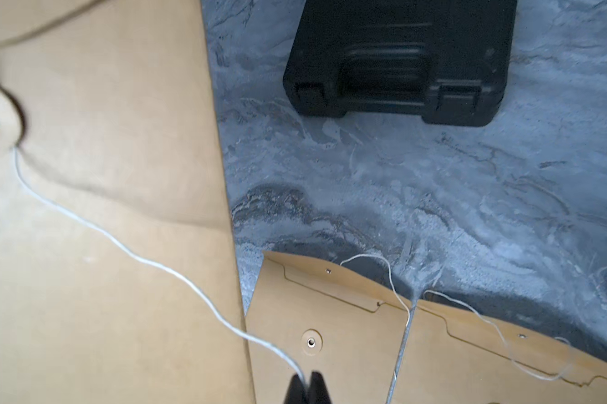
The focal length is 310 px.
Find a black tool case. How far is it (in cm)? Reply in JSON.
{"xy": [403, 42], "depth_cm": 32.2}
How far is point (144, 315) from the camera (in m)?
0.15
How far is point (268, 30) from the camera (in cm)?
48.0
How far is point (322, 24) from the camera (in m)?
0.36
